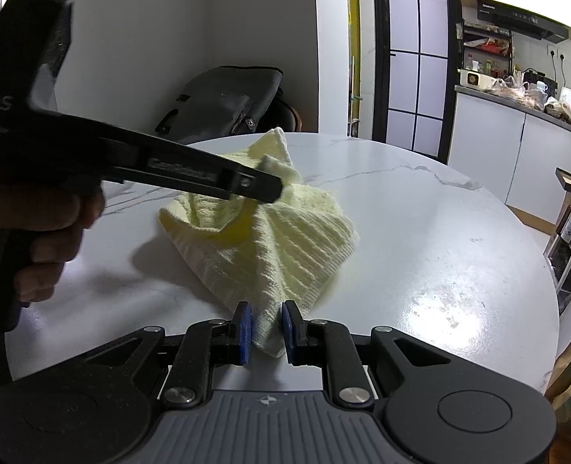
### Estimate the distance from the camera to the point at column 137, row 52.
[A] 6709 mm [B] 3241 mm [C] 1566 mm [D] 757 mm
[D]

### Please tell me whether the point at column 162, row 137 or the point at column 351, row 245 is farther from the camera.
[A] the point at column 162, row 137 [B] the point at column 351, row 245
[A]

### How far is it from the point at column 308, row 278 over to the point at column 162, row 137?
[A] 511 mm [B] 2458 mm [C] 1456 mm [D] 863 mm
[D]

### Judging from the image, how far is the point at column 71, row 63 from the point at column 275, row 448?
[A] 990 mm [B] 1663 mm [C] 2794 mm [D] 4695 mm
[A]

